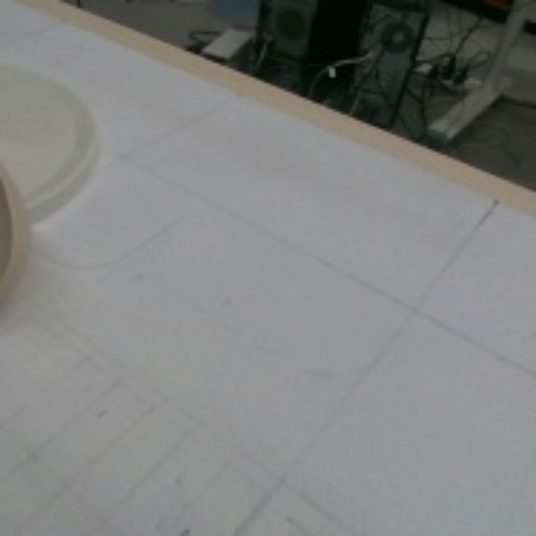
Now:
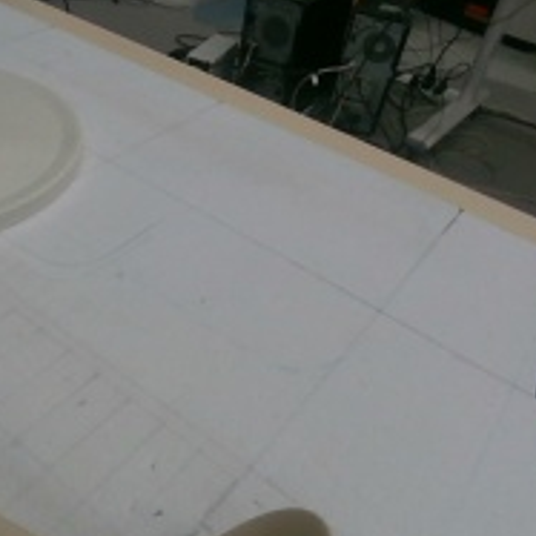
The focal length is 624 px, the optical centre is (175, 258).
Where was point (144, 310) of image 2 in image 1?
[165, 314]
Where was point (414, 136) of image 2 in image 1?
[434, 127]
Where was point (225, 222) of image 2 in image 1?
[247, 219]
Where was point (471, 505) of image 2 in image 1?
[522, 520]
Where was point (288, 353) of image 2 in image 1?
[318, 357]
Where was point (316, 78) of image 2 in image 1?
[334, 71]
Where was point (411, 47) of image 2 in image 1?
[430, 36]
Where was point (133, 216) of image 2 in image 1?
[151, 215]
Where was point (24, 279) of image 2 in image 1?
[39, 283]
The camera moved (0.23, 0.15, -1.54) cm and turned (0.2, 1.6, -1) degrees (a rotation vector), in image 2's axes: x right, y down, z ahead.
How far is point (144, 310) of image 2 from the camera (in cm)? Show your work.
Same point in image 1: (165, 314)
Lens distortion: small
Corrected for the turn = (165, 314) rotated by (-0.2, -1.6, 1) degrees = (147, 316)
Disparity in y = 316 − 310 = 6 px, too small to triangulate
Estimated depth ≈ 31.6 cm
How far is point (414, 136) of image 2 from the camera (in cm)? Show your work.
Same point in image 1: (434, 127)
Lens distortion: small
Corrected for the turn = (434, 127) rotated by (-0.2, -1.6, 1) degrees = (416, 135)
Disparity in x = 416 − 414 = 2 px, too small to triangulate
Estimated depth ≈ 172.1 cm
